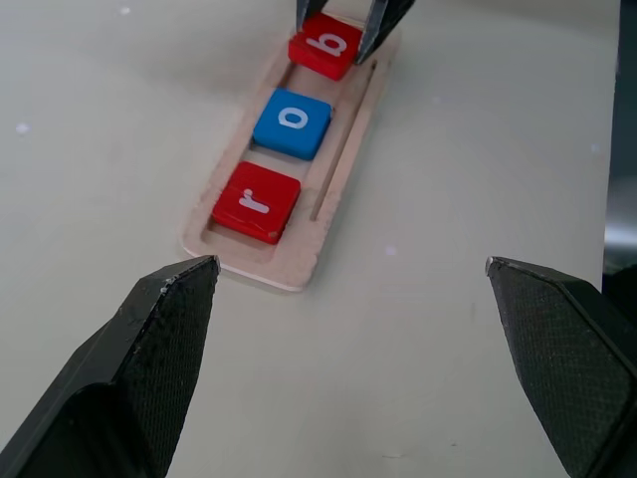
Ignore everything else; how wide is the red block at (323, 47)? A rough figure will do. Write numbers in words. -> Three centimetres.
